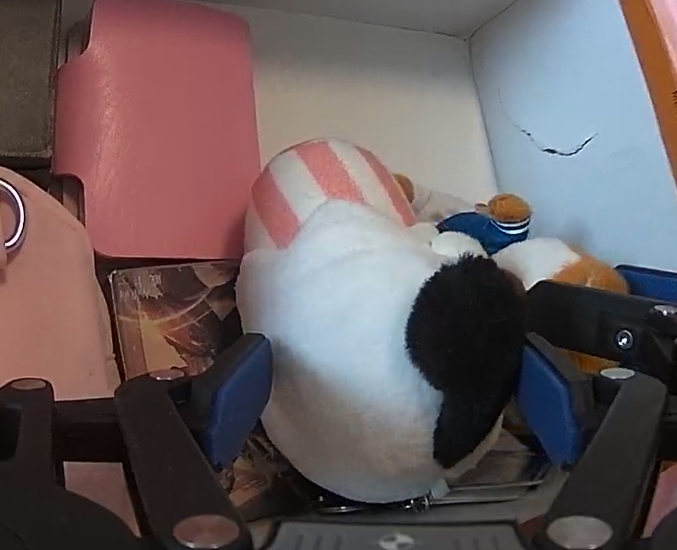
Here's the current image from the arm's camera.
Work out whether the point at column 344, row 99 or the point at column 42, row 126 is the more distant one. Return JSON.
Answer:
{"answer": "point at column 344, row 99"}
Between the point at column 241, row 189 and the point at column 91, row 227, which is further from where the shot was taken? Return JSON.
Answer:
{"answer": "point at column 241, row 189"}
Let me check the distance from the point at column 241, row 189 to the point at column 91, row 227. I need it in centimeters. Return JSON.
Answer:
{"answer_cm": 6}
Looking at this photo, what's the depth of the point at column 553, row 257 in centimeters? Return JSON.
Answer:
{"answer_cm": 20}
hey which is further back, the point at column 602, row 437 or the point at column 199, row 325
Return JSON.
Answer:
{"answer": "point at column 199, row 325"}
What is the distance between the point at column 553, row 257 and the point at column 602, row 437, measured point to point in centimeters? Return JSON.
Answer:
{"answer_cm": 13}
